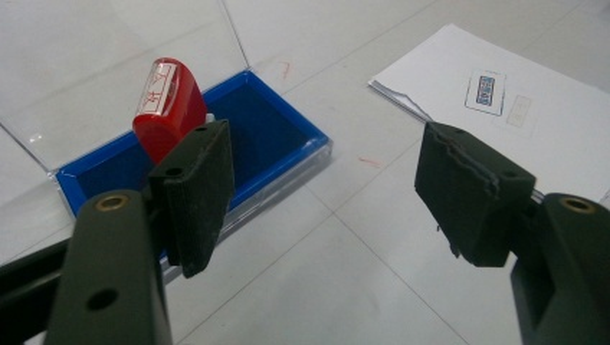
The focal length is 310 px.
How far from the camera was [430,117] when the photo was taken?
0.205m

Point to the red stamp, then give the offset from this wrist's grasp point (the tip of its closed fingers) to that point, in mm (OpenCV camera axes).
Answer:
(169, 104), offset (-66, -26, 33)

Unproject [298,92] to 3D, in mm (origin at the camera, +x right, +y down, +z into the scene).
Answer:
(-5, -58, 227)

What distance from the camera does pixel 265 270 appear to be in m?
0.157

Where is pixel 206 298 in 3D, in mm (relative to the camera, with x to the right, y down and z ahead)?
(-47, 60, 150)

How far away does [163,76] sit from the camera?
14.6 cm

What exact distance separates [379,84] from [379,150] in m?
0.056

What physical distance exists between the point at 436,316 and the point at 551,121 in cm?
15.3

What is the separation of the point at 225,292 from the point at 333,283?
53mm

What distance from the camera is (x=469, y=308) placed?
14.6cm

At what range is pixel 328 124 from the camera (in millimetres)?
210

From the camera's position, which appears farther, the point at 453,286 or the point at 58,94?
the point at 58,94

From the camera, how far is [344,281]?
0.153 meters

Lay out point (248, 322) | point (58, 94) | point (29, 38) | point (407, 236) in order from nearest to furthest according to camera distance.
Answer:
point (248, 322)
point (407, 236)
point (58, 94)
point (29, 38)

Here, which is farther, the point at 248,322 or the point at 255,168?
the point at 255,168

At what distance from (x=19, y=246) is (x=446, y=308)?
0.723 feet

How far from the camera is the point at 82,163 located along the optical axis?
0.570 feet

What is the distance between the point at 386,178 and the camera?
0.185m
